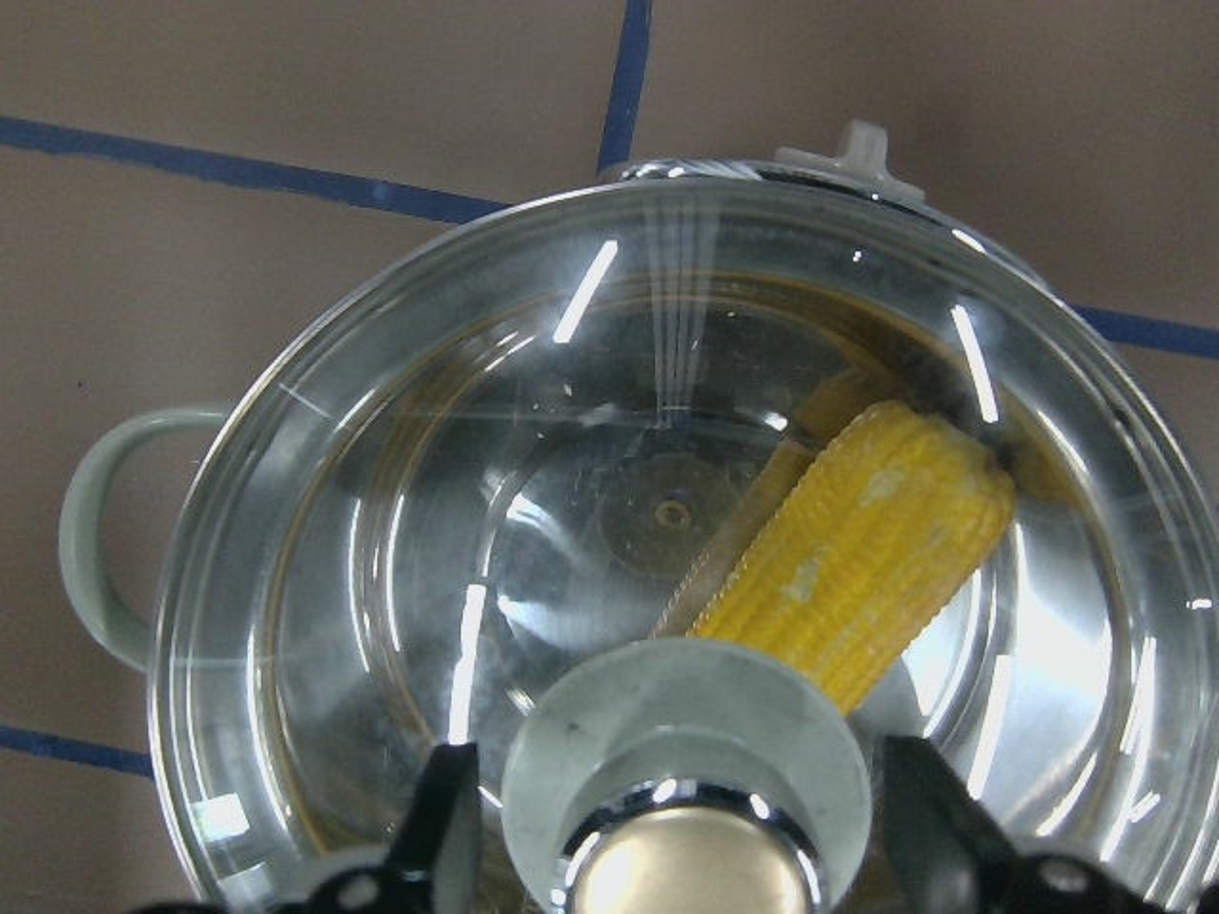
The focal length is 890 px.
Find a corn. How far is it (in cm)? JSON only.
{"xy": [903, 505], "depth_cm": 22.8}
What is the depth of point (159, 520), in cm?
34.3
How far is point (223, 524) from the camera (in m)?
0.20
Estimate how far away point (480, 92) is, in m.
0.31
